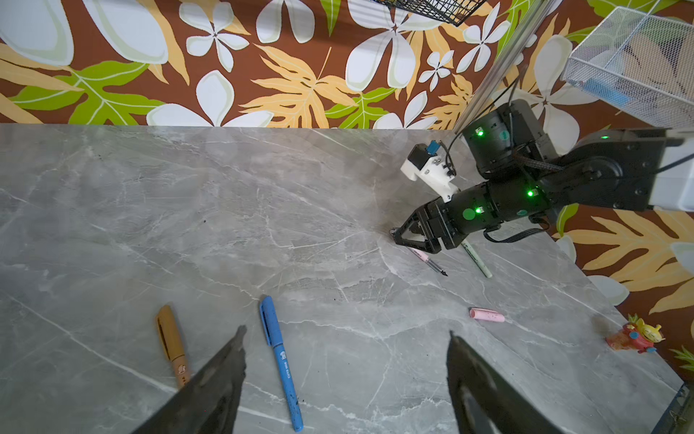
Should the camera swing right or left to carry the brown pen at <170, 336> away from the centre of the view?
A) left
B) right
B
If your gaze crosses the photo side to side and lands on the blue pen at <268, 315> earlier than the pink pen cap at <478, 314>, which edge is it heading toward, left or right?
A) right
B) left
A
If you trim the photo inward from its right edge, which gets cut off first, the pink pen cap at <478, 314> or the brown pen at <170, 336>?
A) the pink pen cap
B) the brown pen
A
Of the gripper's left or right sides in the wrist camera view, which one has the blue pen at <268, 315>?
A) right
B) left
B
